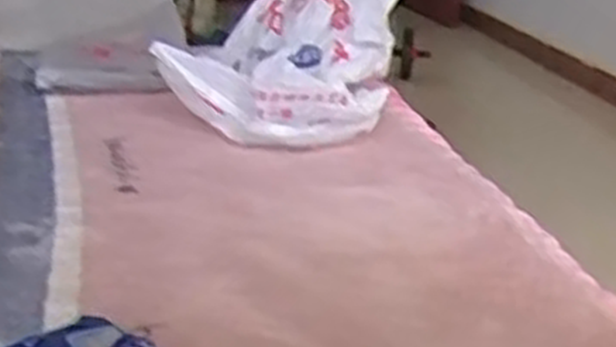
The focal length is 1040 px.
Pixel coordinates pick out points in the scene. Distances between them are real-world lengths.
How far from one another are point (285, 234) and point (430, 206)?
0.686ft

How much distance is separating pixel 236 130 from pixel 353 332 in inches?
24.46

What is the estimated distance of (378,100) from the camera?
153.9cm

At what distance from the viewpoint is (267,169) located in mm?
1395

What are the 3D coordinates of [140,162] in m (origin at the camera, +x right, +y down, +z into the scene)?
(-0.231, -0.015, 1.454)

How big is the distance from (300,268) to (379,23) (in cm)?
70.4

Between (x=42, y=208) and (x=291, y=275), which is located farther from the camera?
(x=42, y=208)

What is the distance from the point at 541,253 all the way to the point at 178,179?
488 mm

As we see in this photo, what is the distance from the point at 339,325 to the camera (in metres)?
0.930

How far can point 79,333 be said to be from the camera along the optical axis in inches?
34.28

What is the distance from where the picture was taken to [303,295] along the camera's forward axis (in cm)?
99.5

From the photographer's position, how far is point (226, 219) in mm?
1222

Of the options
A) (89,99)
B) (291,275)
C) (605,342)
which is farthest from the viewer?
(89,99)

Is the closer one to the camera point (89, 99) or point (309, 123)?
point (309, 123)

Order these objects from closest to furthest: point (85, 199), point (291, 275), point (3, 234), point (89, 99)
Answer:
1. point (291, 275)
2. point (3, 234)
3. point (85, 199)
4. point (89, 99)

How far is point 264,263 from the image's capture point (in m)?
1.089

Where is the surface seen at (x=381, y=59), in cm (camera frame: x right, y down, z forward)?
(11.9, -18.5, 168.2)

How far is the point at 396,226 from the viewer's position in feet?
3.935

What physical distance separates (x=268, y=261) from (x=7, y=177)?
0.481m

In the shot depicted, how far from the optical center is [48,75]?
1.905m

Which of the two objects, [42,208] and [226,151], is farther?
[226,151]

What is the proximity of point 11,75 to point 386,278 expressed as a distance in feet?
3.983

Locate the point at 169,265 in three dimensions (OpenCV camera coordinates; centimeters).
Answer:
(-14.3, 9.6, 109.5)
